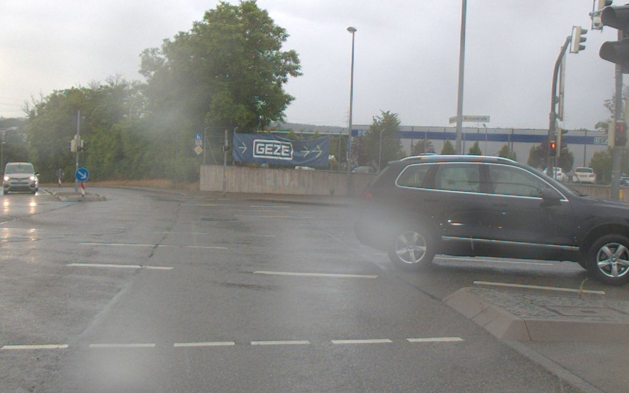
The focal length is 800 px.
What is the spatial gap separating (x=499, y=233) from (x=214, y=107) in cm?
3734

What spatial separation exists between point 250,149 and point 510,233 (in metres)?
33.2

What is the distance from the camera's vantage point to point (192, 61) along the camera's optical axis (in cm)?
5002

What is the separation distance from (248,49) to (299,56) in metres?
4.18

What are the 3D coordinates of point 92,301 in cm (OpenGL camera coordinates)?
(-248, -112, -890)

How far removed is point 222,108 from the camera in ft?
156

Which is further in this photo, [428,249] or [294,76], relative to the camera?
[294,76]

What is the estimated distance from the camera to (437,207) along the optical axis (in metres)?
12.1

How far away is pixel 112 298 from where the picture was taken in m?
9.24

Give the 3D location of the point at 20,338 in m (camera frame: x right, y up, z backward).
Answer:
(-2.60, -1.19, -7.02)

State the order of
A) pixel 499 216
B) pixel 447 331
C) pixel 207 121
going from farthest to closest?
1. pixel 207 121
2. pixel 499 216
3. pixel 447 331

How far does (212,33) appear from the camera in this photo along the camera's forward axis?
5239 cm

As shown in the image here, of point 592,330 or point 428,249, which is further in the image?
point 428,249

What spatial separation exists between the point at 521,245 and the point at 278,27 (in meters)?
39.8

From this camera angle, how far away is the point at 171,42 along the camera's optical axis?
6031 cm

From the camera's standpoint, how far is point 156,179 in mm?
64613

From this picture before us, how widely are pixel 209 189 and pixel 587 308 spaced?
39.0 meters

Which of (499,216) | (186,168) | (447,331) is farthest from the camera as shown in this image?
(186,168)

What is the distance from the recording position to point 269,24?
48.8 metres

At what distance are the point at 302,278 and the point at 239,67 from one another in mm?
36638

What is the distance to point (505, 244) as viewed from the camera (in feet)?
39.2

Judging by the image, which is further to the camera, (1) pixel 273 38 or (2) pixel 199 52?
(1) pixel 273 38

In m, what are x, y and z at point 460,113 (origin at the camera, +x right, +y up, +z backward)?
(3.62, 1.96, -19.94)
